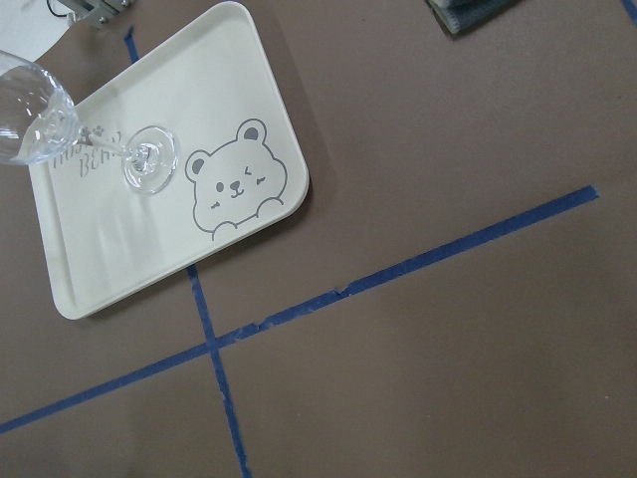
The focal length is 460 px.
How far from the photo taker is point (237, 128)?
1.397 feet

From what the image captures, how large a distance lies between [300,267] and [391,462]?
16.4 cm

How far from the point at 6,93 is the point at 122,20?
8.91 inches

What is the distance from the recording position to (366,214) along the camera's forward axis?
0.368 metres

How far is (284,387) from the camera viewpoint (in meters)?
0.379

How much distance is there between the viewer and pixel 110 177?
48.4cm

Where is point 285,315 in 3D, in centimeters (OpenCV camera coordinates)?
(-2.9, 6.5, 38.7)

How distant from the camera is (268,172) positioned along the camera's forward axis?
40.7 cm

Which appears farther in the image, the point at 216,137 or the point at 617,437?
the point at 216,137

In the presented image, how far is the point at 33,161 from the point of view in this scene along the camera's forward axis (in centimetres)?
35.1

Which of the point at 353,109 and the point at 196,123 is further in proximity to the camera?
the point at 196,123

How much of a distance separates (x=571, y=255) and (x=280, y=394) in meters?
0.244

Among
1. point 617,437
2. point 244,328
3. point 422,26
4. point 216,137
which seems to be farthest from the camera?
point 216,137

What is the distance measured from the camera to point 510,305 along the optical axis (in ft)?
1.046

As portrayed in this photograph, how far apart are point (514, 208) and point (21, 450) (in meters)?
0.550

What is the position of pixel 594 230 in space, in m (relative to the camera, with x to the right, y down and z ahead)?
(0.182, -0.005, 0.303)

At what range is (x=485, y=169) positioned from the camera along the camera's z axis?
336 millimetres

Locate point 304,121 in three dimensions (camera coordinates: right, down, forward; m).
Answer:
(-0.014, -0.100, 0.400)

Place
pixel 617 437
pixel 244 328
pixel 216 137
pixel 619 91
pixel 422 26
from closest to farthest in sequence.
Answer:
1. pixel 617 437
2. pixel 619 91
3. pixel 422 26
4. pixel 244 328
5. pixel 216 137

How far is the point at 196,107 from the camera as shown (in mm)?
448

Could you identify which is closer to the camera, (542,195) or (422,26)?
(542,195)

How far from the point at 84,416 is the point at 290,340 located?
0.247 m

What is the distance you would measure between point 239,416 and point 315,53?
322 mm
